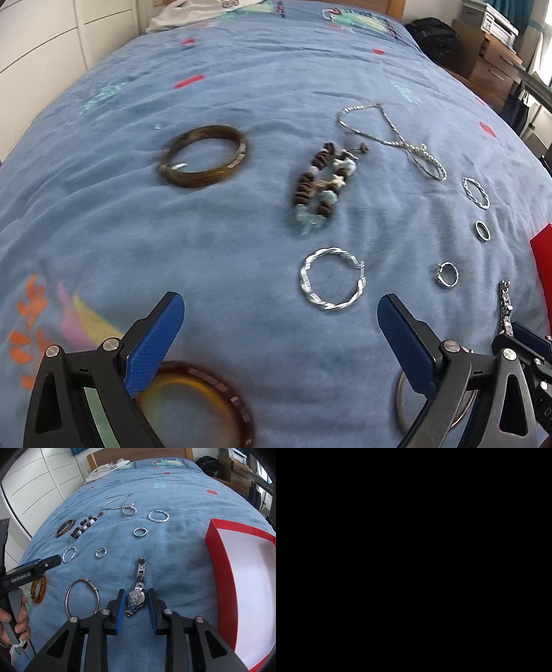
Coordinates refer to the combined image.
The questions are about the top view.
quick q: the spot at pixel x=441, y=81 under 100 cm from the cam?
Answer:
yes
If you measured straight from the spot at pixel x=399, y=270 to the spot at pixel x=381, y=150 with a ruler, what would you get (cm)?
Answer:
12.0 cm
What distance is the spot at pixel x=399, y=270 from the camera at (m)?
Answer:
0.139 m
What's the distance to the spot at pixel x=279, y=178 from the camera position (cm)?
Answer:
17.6 cm
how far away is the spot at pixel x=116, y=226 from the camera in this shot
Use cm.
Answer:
14.7 cm
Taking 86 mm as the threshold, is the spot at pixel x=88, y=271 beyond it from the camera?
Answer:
yes
